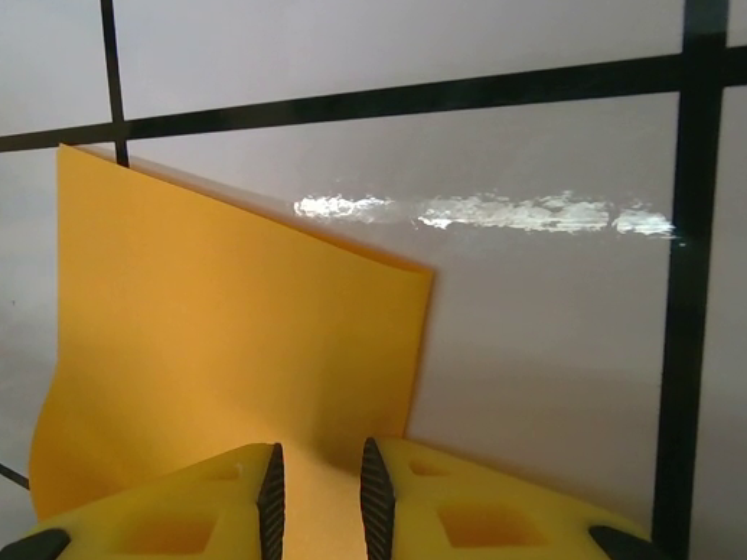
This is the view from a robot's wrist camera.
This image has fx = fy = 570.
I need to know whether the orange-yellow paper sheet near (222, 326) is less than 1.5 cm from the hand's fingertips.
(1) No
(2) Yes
1
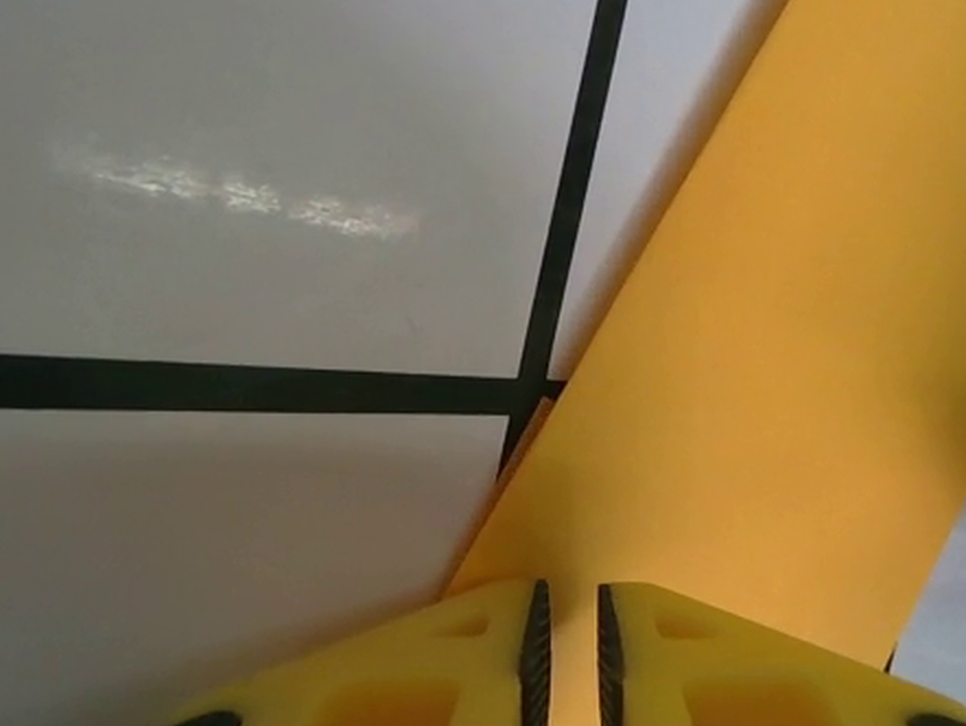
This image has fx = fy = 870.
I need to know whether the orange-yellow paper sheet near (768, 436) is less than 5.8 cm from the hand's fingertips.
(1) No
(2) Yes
2
